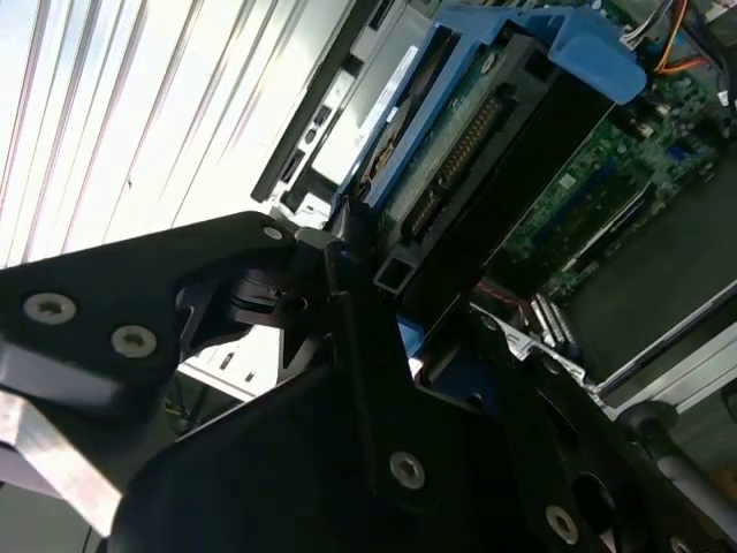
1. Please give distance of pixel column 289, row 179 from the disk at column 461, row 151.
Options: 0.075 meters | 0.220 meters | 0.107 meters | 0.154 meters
0.220 meters
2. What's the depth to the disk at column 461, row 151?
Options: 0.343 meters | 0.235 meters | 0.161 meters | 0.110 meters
0.110 meters
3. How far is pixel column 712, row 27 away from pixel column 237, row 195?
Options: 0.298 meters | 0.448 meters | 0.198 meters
0.448 meters
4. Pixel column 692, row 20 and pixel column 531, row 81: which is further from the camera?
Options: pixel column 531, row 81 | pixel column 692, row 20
pixel column 692, row 20
